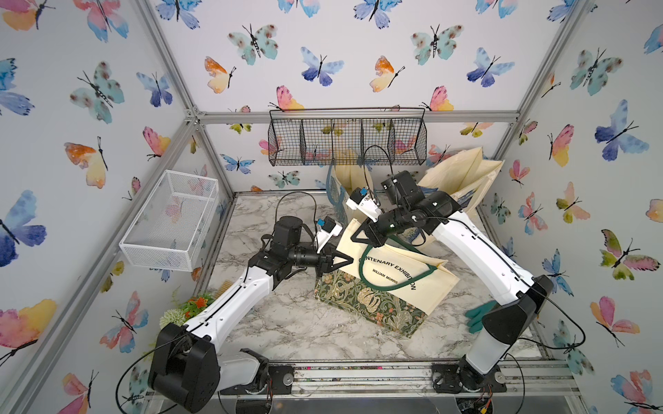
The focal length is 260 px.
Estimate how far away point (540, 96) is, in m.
0.87
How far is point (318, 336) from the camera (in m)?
0.83
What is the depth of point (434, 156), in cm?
112.8
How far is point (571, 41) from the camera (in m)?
0.76
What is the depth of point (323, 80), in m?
0.89
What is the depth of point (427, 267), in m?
0.69
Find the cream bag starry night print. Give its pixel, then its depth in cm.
(468, 170), 107.2 cm
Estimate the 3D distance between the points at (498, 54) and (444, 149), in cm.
36.3
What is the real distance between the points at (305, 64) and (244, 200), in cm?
65.9
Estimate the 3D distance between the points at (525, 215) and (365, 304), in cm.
68.9
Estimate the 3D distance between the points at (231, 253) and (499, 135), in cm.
116.6
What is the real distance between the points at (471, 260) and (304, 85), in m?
0.77
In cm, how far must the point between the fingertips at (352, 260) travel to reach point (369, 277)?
7.9
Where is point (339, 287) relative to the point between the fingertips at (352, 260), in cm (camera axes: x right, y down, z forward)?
-3.4, 7.5, 0.6
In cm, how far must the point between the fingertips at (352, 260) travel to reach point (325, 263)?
9.5
